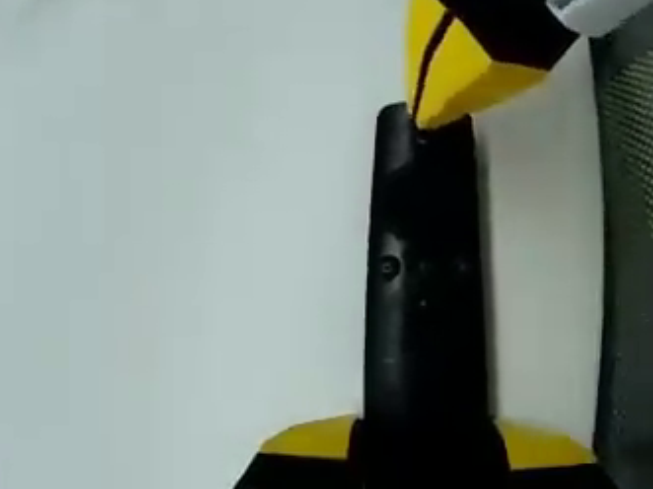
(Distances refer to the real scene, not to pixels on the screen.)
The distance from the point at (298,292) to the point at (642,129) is 15.3cm.
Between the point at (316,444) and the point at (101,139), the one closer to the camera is the point at (316,444).
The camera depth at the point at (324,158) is 17.1cm.
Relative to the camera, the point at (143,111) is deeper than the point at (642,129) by 8.9cm.
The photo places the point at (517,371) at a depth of 12.2cm.
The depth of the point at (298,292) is 15.3cm.
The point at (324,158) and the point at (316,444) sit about 11.3cm from each other.
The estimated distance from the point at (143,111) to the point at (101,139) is 3.2cm.
